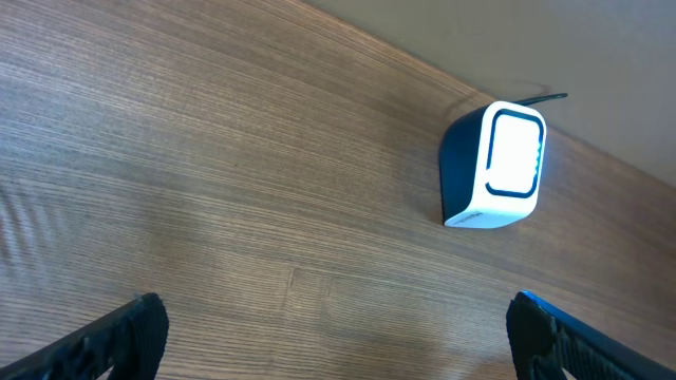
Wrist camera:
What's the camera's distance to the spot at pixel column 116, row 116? 11.0 inches.
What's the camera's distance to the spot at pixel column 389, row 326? 12.9 inches.
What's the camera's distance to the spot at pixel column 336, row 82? 14.7 inches.
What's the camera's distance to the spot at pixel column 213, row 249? 11.2 inches.
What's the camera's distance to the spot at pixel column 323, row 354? 11.7 inches.
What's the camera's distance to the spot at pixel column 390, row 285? 13.4 inches.
